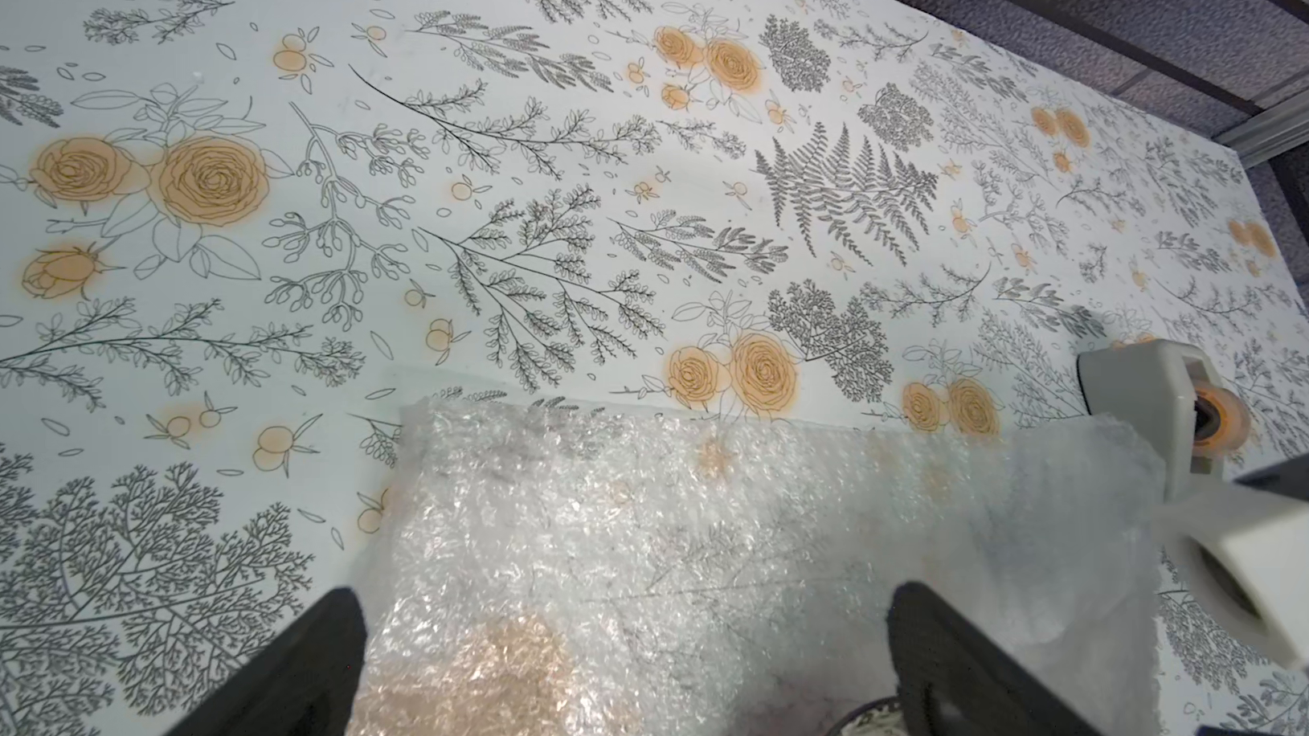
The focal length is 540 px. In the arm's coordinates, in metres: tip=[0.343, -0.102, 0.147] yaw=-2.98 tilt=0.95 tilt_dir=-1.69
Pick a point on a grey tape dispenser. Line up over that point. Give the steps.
Grey tape dispenser: pixel (1159, 398)
Spot straight below the gripper: (499, 586)
Offset right in the picture ≈ 0.382 m
Offset up in the picture ≈ 0.090 m
Picture right, in the arm's axes = (cos(yaw), sin(yaw)) = (cos(-2.98), sin(-2.98)) = (-0.987, -0.161)
Picture up, in the arm's axes = (-sin(yaw), cos(yaw)) = (0.161, -0.987)
Move = offset right × picture right + offset up × picture up = 0.382 × (-0.987, -0.161) + 0.090 × (0.161, -0.987) = (-0.363, -0.150) m
Target = tip + move = (0.343, -0.102) + (-0.363, -0.150) = (-0.020, -0.252) m
Distance to move = √((-0.363)² + (-0.150)²) = 0.393 m
Lined up before the move (within 0.02 m)? 0.393 ≥ 0.02, so no
